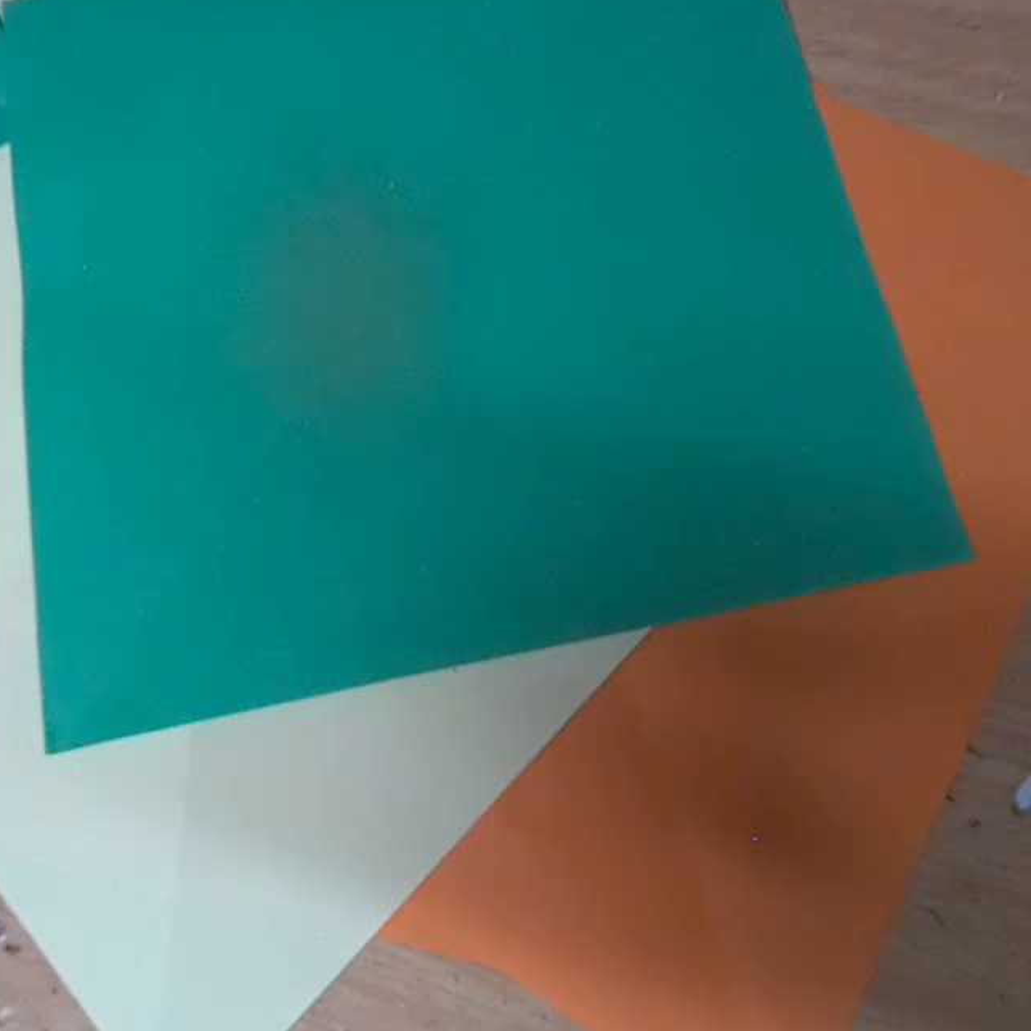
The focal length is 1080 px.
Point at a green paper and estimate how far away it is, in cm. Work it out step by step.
Location: (462, 361)
Edges: (24, 357), (840, 184)
Size in pixels = √((840 - 24)² + (357 - 184)²) = 834 px
Actual size ≈ 18.8 cm
Distance = focal length · actual size / size in pixels = 1080 · 18.8 / 834 = 24.3 cm
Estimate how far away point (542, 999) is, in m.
0.198
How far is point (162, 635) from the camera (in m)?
0.229
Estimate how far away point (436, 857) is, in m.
0.208
